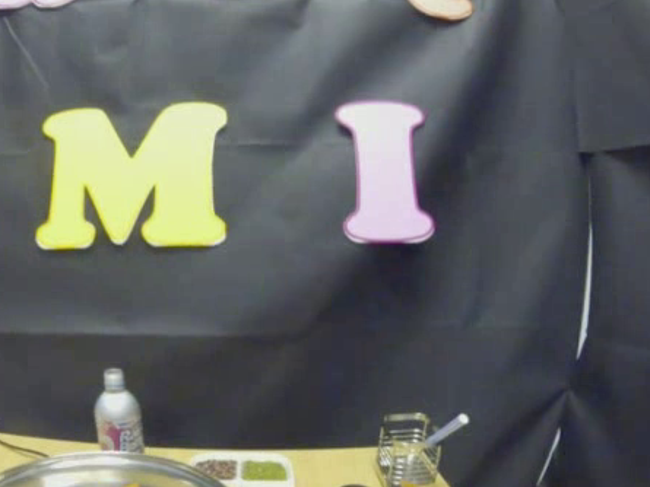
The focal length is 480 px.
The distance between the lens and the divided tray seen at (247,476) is 59.5 centimetres.
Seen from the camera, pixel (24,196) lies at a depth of 77.0 centimetres.
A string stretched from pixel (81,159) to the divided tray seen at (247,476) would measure 69.4 centimetres.
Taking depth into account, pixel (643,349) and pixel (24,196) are 119.0 centimetres apart.
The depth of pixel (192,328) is 82.0 centimetres.
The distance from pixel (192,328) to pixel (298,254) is 24.7 centimetres.
